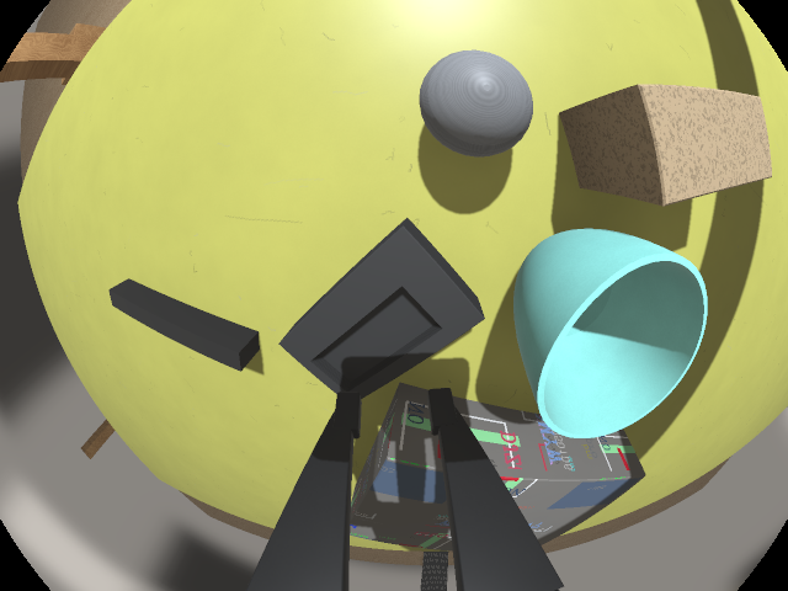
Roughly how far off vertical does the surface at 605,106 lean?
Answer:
0 degrees
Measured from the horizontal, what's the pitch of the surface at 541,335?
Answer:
89 degrees
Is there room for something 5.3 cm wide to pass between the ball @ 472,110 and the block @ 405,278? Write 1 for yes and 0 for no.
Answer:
0
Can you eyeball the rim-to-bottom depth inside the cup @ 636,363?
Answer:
6.3 cm
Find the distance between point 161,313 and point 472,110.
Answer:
21.4 cm
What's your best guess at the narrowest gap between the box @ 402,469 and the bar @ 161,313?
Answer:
9.6 cm
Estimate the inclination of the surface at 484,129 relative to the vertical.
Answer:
51 degrees
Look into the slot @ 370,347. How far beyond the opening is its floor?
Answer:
0.9 cm
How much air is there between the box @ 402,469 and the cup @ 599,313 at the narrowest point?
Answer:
5.1 cm
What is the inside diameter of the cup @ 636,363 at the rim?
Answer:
7.4 cm
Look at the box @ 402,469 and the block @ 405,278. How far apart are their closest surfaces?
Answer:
1.6 cm
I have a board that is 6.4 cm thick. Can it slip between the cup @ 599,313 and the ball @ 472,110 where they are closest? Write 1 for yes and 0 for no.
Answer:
0
